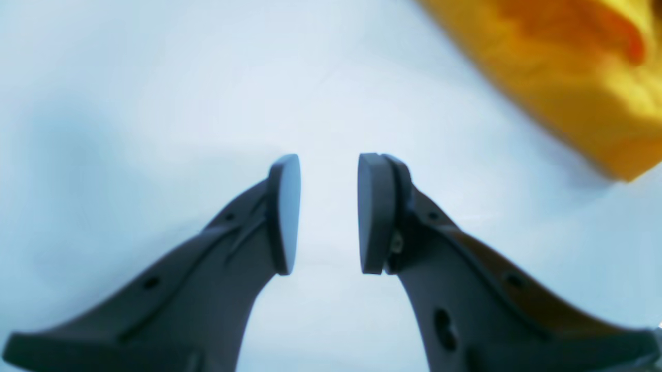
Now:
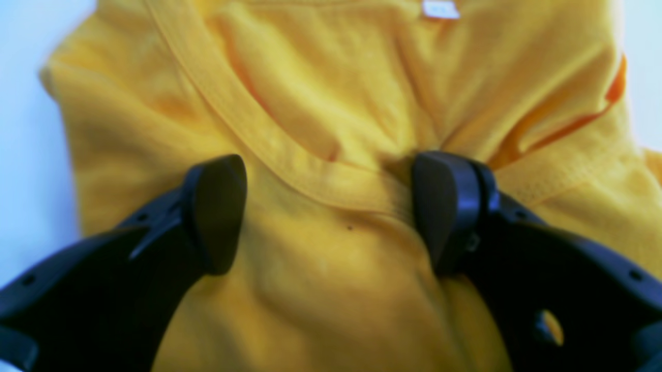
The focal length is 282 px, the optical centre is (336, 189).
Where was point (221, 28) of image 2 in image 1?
out of view
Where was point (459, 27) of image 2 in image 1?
out of view
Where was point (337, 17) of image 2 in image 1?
out of view
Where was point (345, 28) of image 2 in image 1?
out of view
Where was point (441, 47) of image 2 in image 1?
out of view
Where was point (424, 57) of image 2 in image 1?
out of view
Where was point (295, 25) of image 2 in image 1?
out of view
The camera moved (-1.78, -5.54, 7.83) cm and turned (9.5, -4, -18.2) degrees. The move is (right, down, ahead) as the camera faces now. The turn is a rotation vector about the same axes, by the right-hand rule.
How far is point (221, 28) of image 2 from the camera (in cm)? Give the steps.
Same point in image 1: out of view, so can't triangulate
Depth by eye ≈ 11.4 cm
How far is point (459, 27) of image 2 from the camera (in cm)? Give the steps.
Same point in image 1: out of view, so can't triangulate
Depth by eye ≈ 10.8 cm
